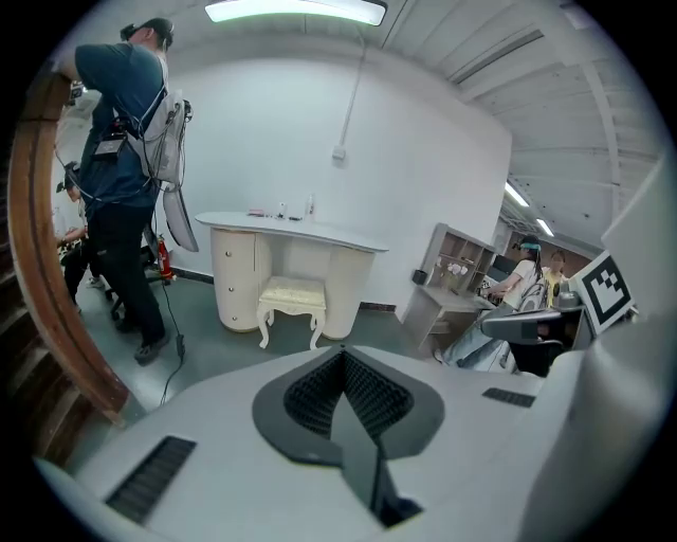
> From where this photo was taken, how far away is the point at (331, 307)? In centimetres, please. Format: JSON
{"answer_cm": 104.5}
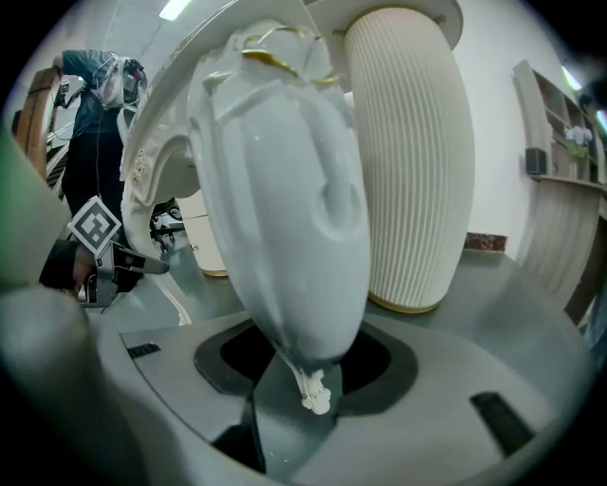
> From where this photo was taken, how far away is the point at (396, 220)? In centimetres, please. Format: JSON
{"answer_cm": 19.9}
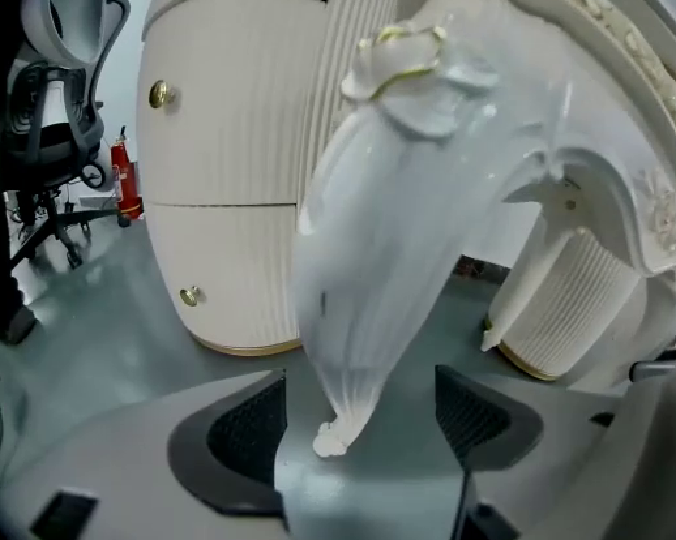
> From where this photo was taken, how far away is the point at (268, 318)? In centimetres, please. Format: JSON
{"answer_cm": 28.1}
